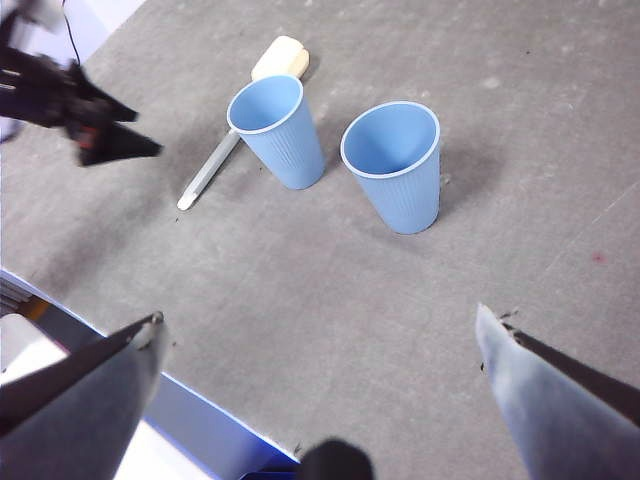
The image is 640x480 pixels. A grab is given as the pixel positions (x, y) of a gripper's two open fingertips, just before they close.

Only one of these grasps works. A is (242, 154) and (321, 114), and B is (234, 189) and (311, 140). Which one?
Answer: A

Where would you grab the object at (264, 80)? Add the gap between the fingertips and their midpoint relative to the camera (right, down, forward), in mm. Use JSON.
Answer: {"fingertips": [[238, 144], [313, 99]], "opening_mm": 90, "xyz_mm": [-53, -120, 464]}

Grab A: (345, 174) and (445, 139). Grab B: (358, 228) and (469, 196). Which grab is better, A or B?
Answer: A

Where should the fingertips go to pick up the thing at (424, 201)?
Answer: [[346, 178], [447, 143]]

